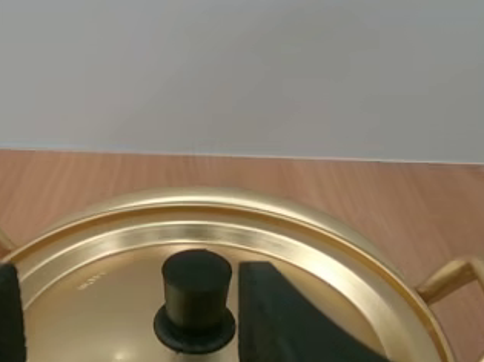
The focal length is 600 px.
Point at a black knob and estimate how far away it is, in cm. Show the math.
Pixel: (194, 321)
Edge pixels: (194, 249), (194, 353)
Size in pixels = 353 - 249 = 104 px
Actual size ≈ 3.4 cm
Depth = focal length * actual size / size in pixels = 600 * 3.4 / 104 = 19.6 cm
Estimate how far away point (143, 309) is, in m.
0.217
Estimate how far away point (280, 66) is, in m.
0.408
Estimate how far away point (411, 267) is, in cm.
34.3
